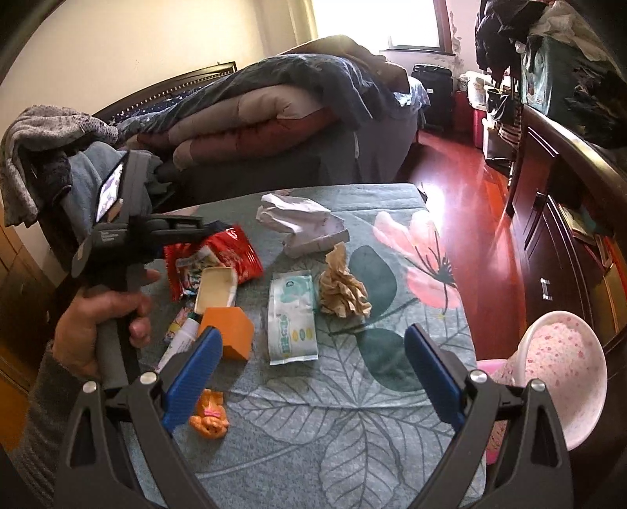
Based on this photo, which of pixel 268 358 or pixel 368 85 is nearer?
pixel 268 358

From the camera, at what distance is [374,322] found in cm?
20.0

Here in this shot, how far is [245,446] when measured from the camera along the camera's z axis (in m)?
0.136

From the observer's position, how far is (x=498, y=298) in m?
0.706

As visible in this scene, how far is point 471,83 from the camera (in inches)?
53.45

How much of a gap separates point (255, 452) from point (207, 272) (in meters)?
0.181

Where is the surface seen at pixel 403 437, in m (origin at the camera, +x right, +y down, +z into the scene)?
(0.063, 0.126, 0.127)

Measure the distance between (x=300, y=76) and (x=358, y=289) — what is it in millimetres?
446

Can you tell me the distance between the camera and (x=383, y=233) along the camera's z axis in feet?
0.922

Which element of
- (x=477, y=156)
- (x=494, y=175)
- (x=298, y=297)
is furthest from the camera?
(x=477, y=156)

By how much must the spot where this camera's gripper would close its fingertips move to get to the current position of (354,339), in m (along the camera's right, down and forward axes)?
(0.032, 0.030, 0.063)

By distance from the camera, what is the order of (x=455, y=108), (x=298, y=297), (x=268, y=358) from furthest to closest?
(x=455, y=108)
(x=298, y=297)
(x=268, y=358)

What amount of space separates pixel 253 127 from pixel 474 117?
2224 mm

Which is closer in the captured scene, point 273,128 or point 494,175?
point 273,128

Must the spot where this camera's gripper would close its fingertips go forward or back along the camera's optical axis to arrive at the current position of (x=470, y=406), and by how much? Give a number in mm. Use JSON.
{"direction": "back", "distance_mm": 75}

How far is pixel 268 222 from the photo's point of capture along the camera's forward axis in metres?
0.254

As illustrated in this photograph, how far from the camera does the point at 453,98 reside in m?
1.743

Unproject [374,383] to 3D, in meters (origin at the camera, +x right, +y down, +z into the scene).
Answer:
(0.045, 0.094, 0.163)

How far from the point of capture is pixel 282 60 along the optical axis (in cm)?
39.7

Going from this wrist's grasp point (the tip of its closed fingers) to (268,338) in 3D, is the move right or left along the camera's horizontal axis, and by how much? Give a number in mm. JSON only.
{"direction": "left", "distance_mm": 39}

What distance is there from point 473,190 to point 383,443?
1.552 meters

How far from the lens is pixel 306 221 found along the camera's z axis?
0.861 feet

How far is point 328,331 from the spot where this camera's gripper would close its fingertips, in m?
0.078

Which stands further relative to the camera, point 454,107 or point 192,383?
point 454,107

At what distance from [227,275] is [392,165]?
972mm

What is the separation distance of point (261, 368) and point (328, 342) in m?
0.060

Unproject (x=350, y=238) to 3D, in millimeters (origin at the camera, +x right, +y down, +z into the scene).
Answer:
(43, -25, 282)
